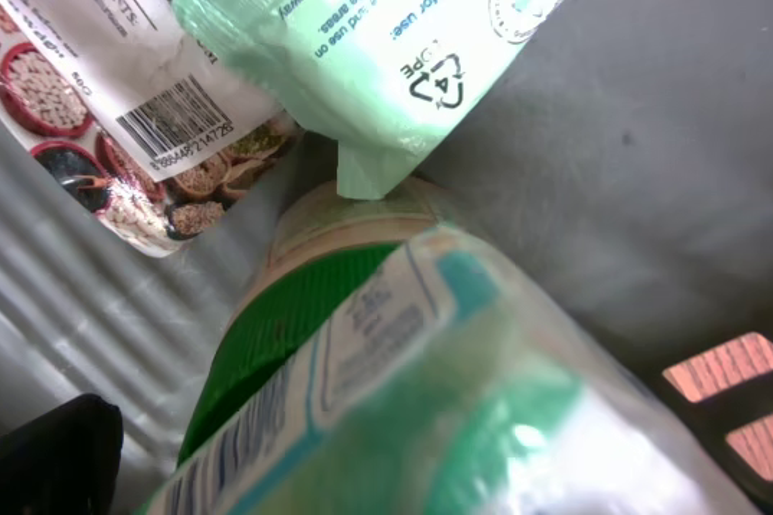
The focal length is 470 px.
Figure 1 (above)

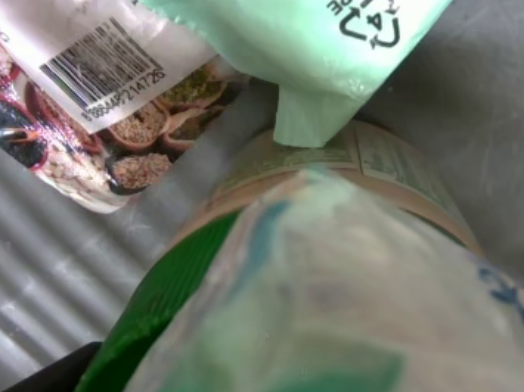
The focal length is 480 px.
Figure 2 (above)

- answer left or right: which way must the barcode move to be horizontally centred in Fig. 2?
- right
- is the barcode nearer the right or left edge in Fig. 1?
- left
